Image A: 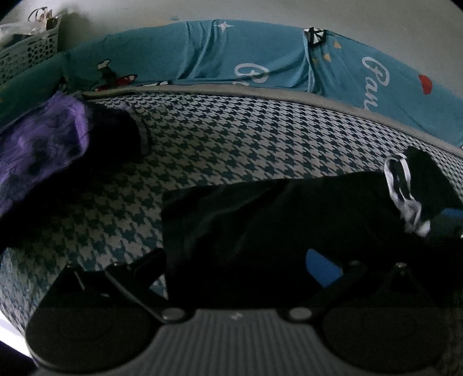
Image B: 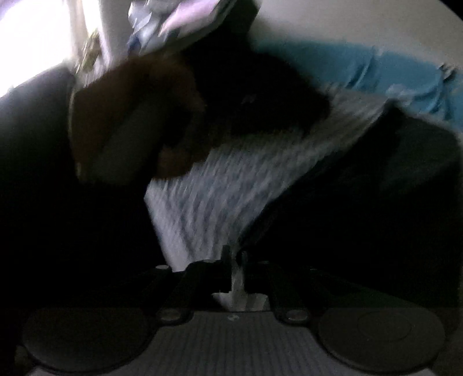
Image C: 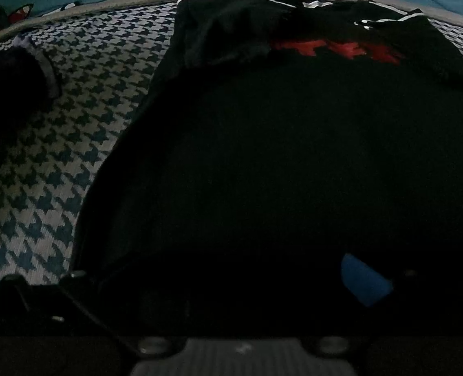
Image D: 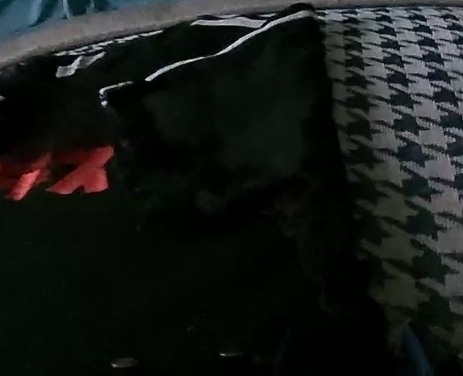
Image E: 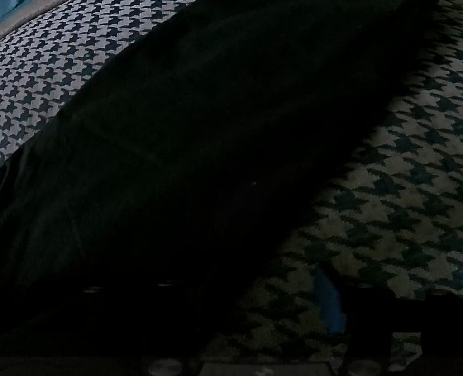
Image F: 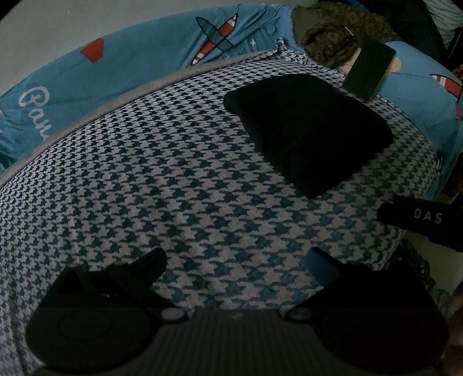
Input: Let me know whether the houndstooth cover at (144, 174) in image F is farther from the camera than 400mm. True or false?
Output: False
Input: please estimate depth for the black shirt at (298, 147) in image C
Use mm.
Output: The black shirt at (298, 147) in image C sits about 195mm away.
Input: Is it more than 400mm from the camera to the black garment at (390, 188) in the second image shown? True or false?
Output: False
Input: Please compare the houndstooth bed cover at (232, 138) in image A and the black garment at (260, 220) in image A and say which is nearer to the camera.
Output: The black garment sits closer.
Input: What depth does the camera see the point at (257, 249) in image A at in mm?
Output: It's roughly 177mm from the lens.
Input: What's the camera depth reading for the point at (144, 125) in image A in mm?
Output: Approximately 255mm.
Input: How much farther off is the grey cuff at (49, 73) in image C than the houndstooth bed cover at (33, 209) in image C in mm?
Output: 61mm, approximately.
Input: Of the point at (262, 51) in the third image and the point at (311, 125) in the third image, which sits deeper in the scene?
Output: The point at (262, 51) in the third image, it's more distant.
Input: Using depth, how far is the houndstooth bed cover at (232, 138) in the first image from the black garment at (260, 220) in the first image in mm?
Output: ~152mm
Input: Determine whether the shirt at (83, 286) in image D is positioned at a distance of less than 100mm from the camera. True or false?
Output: False
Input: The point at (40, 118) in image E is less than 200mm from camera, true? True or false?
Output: False
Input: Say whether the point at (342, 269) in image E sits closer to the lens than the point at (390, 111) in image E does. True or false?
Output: True
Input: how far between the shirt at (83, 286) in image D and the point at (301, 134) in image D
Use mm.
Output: About 117mm apart.
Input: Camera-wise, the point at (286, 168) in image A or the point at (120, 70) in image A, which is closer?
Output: Looks like the point at (286, 168) in image A.
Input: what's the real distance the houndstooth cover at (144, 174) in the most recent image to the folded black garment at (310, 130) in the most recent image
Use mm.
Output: I'd say 220mm.
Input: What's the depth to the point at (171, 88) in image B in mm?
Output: The depth is 105mm.
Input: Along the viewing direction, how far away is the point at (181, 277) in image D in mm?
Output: The camera is 189mm from the point at (181, 277) in image D.
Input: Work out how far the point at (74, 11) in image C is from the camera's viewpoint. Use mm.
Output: Maybe 366mm.
